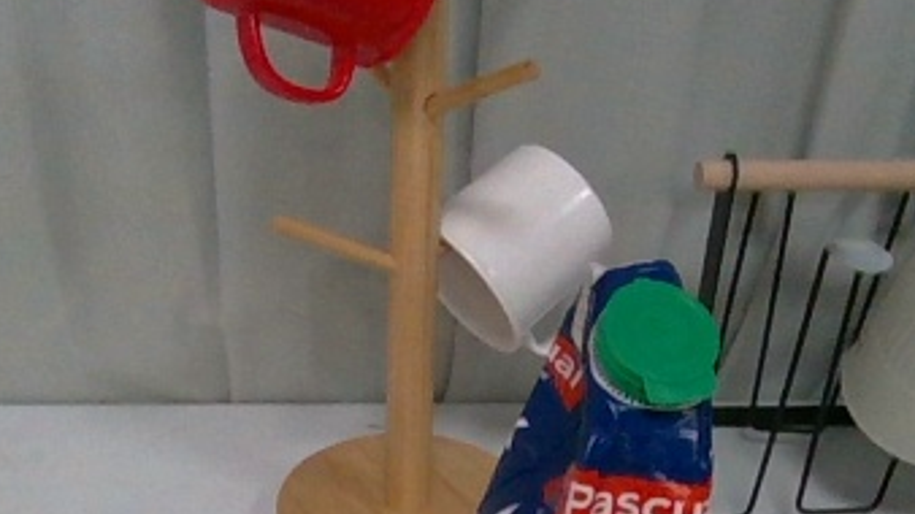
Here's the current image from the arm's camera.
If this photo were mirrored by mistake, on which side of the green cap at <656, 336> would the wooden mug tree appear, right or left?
Right
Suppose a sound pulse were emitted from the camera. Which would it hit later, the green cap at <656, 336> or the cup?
The cup
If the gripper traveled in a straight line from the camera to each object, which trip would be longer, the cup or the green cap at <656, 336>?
The cup
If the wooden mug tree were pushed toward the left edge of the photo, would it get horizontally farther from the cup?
Yes
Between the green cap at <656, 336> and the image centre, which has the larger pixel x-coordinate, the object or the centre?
The object
